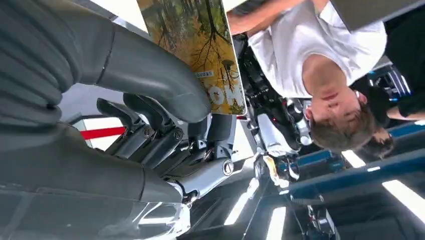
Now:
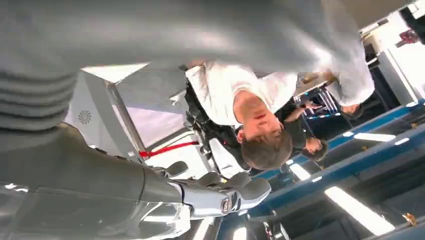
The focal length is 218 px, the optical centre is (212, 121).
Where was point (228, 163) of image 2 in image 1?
[275, 141]
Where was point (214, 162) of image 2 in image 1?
[261, 138]
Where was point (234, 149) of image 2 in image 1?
[283, 126]
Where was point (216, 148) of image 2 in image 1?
[264, 124]
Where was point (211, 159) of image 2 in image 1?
[258, 135]
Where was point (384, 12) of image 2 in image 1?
out of view
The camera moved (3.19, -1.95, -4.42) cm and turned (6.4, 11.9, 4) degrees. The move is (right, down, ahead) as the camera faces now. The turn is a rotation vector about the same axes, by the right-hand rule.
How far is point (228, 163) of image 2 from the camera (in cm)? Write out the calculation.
Same point in image 1: (275, 141)
Lens distortion: small
Without the rotation = (275, 141) rotated by (-6.4, -11.9, -4) degrees = (231, 162)
Shift in x = 231 - 228 = 3 px, too small to triangulate
Depth by eye ≈ 210.7 cm
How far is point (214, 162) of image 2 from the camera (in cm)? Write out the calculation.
Same point in image 1: (261, 138)
Lens distortion: small
Without the rotation = (261, 138) rotated by (-6.4, -11.9, -4) degrees = (217, 160)
Shift in x = 217 - 214 = 3 px, too small to triangulate
Depth by eye ≈ 220.2 cm
